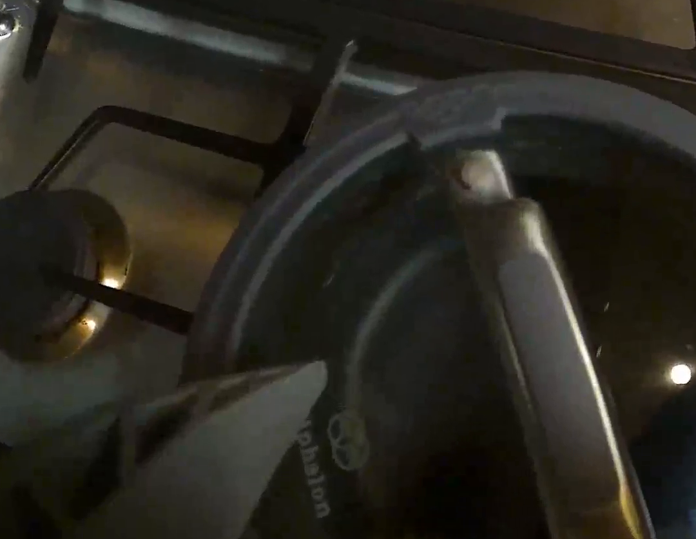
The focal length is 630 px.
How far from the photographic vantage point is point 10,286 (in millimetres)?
298

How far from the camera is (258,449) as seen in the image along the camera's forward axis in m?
0.10

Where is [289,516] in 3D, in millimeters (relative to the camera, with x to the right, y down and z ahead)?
(-12, 50, 133)

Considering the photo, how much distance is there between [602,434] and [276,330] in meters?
0.08

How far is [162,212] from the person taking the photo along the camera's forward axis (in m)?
0.29

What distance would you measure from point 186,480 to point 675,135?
11.9 centimetres

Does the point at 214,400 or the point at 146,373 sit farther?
the point at 146,373

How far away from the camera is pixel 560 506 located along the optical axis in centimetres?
8.3

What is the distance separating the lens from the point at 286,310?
0.15 meters

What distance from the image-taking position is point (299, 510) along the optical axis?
13.3 cm

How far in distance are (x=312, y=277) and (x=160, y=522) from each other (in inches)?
2.96

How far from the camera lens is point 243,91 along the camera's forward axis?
0.960 ft

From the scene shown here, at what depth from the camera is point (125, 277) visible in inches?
11.27

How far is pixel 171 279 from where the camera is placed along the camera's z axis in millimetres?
280

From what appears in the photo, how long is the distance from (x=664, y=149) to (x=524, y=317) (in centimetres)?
7.4

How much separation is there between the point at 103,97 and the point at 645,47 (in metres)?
0.25

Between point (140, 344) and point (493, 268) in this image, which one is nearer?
point (493, 268)

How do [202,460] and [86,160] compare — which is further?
[86,160]

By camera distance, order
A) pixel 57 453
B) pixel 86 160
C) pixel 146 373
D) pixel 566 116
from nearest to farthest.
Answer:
1. pixel 57 453
2. pixel 566 116
3. pixel 146 373
4. pixel 86 160

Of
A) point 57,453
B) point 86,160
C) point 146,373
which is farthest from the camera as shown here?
point 86,160

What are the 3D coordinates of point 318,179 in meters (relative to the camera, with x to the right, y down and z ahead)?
(-0.008, -0.020, 0.149)

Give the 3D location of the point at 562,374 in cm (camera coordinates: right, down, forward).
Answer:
(2.9, 1.5, 8.4)

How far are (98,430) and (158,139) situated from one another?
234 mm
